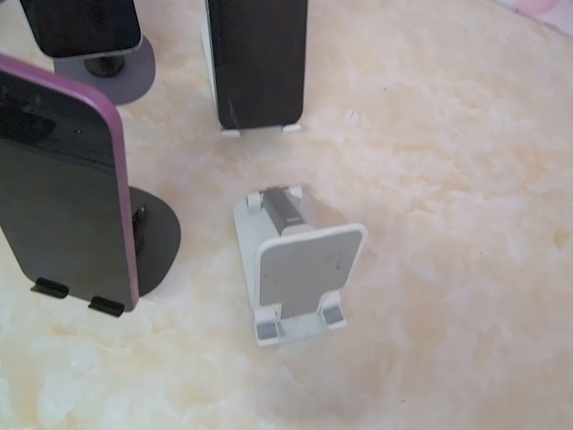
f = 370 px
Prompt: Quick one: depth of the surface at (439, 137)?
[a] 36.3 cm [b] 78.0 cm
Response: a

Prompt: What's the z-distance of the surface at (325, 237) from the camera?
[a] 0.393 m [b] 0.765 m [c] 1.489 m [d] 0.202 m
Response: d

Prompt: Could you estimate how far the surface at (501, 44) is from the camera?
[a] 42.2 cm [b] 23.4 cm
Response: a

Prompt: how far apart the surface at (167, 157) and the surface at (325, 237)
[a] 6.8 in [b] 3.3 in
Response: a

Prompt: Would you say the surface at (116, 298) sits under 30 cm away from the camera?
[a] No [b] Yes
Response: b

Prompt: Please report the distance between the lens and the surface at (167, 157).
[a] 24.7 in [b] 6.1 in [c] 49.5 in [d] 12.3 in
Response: d

